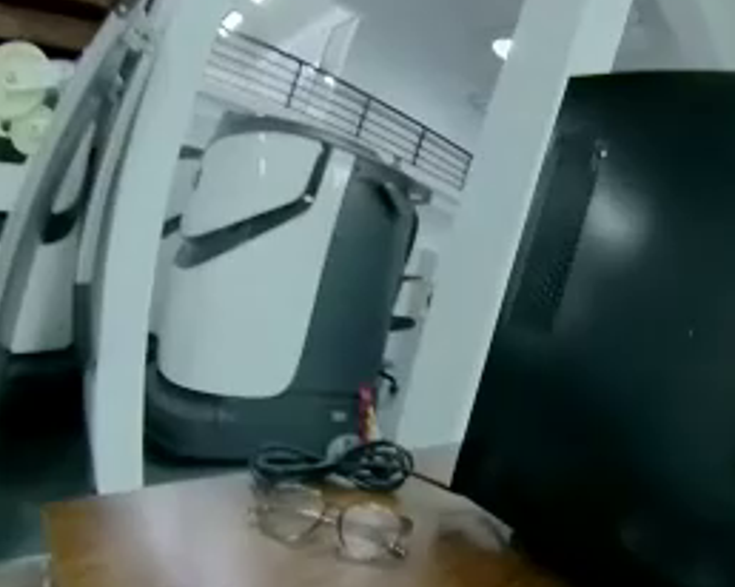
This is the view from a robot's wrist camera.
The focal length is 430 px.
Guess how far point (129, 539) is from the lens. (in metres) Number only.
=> 0.327
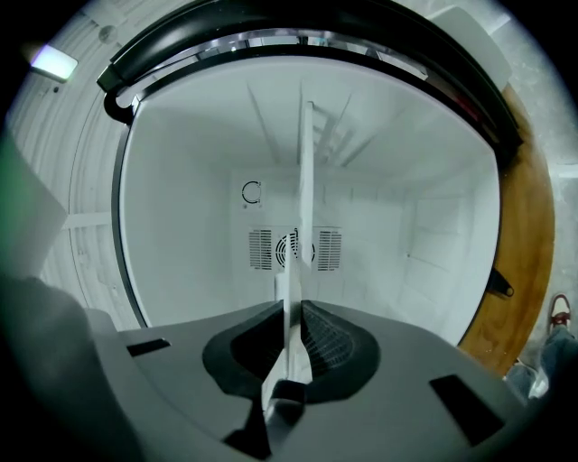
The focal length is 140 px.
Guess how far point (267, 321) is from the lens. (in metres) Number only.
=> 0.073
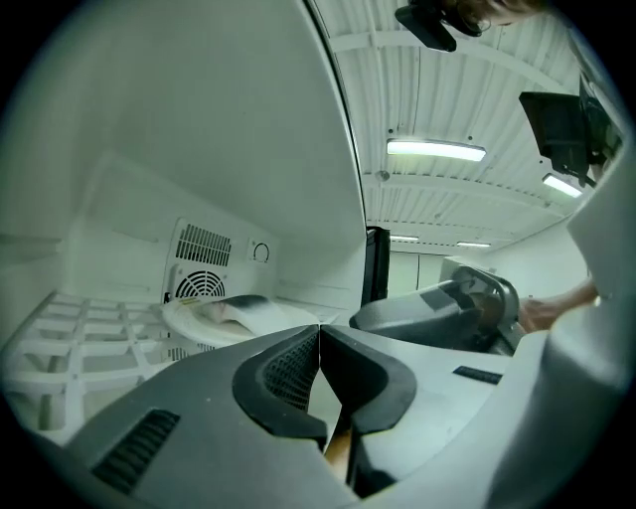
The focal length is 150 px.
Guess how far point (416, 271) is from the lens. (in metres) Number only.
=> 4.118
